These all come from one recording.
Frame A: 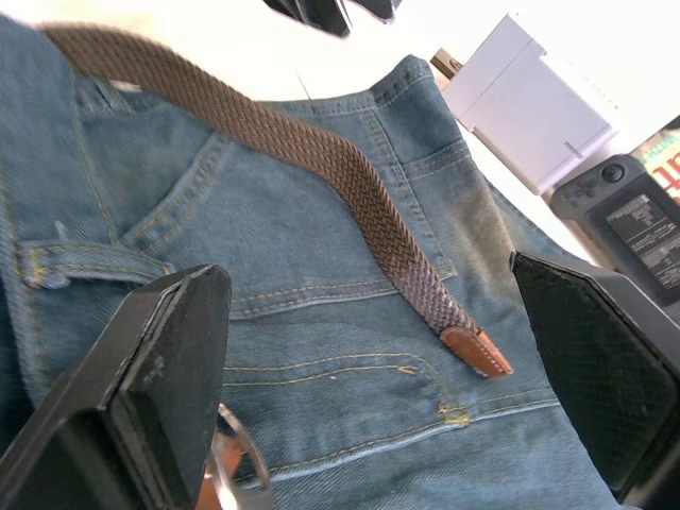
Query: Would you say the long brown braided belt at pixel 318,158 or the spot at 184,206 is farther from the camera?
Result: the long brown braided belt at pixel 318,158
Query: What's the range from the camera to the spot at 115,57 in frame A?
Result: 20.0 centimetres
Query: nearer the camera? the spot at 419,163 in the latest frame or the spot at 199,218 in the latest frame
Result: the spot at 199,218 in the latest frame
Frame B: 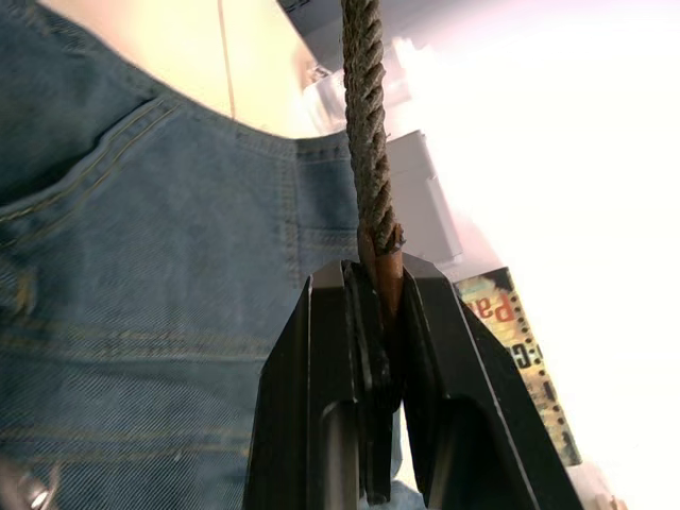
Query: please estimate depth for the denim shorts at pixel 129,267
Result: 17.3 centimetres
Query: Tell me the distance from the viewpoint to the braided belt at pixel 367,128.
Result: 7.1 centimetres
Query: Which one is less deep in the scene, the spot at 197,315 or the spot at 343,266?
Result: the spot at 343,266
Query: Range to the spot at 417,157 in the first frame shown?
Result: 33.2 centimetres
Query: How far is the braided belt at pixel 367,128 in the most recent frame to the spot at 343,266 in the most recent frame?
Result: 2.6 centimetres
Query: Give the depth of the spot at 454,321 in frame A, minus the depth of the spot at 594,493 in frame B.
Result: -26.5 centimetres
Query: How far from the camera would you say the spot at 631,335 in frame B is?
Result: 54.2 centimetres
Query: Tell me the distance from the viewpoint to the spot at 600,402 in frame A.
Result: 7.0 centimetres
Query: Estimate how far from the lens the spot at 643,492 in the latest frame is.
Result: 49.5 centimetres
